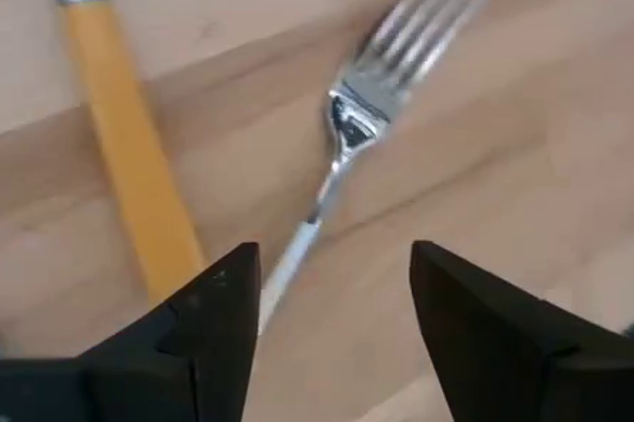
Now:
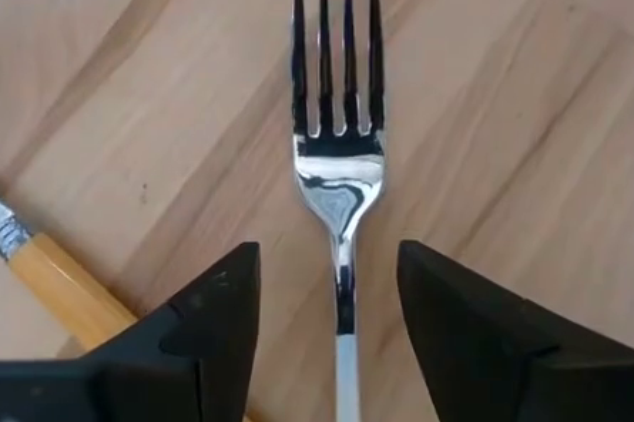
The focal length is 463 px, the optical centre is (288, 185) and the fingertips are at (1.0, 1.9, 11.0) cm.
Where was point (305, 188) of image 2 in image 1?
[331, 106]
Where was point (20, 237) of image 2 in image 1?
out of view
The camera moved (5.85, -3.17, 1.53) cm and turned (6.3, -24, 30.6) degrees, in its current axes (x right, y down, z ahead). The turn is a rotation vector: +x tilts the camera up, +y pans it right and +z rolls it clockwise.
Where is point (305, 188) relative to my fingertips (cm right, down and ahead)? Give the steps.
Match in image 1: (331, 106)
Lens distortion: small
Without the rotation = (331, 106) rotated by (-6.3, 24, -30.6) degrees = (494, 83)
Parallax in x = 494 - 305 = 189 px
Pixels from centre = 494 - 288 = 206 px
Depth = (focal length * move right - pixels from centre * move ahead) / parallax = (463 * 5.85 - 206 * 1.53) / 189 = (2708.55 - 315.18) / 189 = 2393.37 / 189 = 12.7 cm
Right of the camera = (x - centre x) * depth / focal length = (305 - 288) * 12.7 / 463 = 0.5 cm
Down from the camera = (y - centre y) * depth / focal length = (188 - 185) * 12.7 / 463 = 0.1 cm
Offset = (right, down, depth) - fingertips = (0.5, 0.1, 12.7) - (1.0, 1.9, 11.0) = (-0.5, -1.8, 1.7) cm
Between the fingers? no
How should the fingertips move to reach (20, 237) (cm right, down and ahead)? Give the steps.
Match in image 1: out of view, so can't triangulate
Depth ≈ 12.7 cm
Right of the camera = (x - centre x) * depth / focal length = (20 - 288) * 12.7 / 463 = -7.4 cm
Down from the camera = (y - centre y) * depth / focal length = (237 - 185) * 12.7 / 463 = 1.4 cm
Offset = (right, down, depth) - fingertips = (-7.4, 1.4, 12.7) - (1.0, 1.9, 11.0) = (-8.4, -0.5, 1.7) cm
Between the fingers? no
